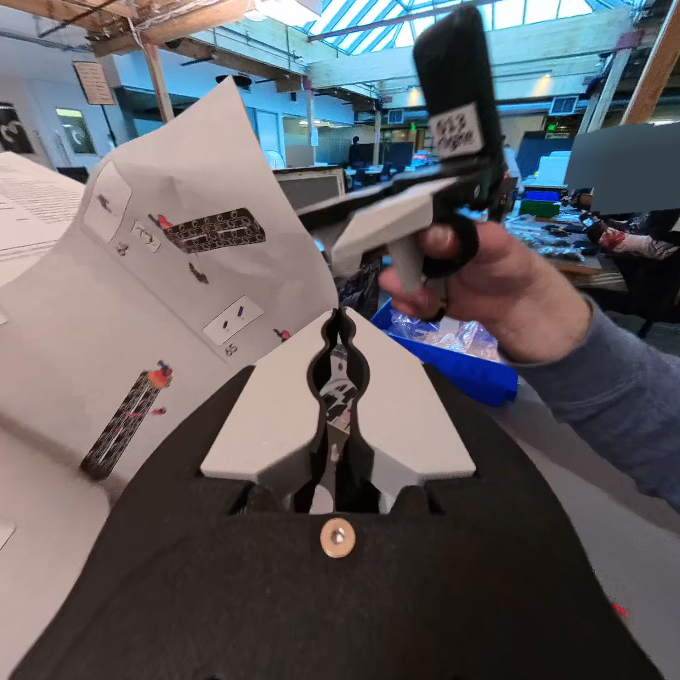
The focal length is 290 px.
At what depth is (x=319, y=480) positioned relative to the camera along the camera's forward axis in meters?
0.40

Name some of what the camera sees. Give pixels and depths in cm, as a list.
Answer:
- worktop (625, 552): 33.7 cm

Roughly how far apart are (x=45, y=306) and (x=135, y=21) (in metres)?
7.60

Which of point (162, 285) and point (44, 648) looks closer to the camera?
point (44, 648)

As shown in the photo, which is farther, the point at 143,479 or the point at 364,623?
the point at 143,479

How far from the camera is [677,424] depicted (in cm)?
21.9

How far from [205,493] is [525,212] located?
3035 mm

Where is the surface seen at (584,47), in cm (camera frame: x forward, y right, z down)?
(456.7, 390.9, -468.0)

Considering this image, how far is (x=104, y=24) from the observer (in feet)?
16.33

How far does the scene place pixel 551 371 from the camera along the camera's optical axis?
0.24 m

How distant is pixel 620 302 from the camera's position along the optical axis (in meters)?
1.61

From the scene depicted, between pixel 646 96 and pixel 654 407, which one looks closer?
pixel 654 407

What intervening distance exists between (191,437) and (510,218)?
2.78 metres

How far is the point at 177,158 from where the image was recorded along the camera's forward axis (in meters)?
0.15

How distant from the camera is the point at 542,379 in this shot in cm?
24.7

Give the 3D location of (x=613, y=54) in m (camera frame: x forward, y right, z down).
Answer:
(4.608, 4.414, -4.620)

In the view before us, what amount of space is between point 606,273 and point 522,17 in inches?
251.63

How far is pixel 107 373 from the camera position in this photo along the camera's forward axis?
19.6 cm
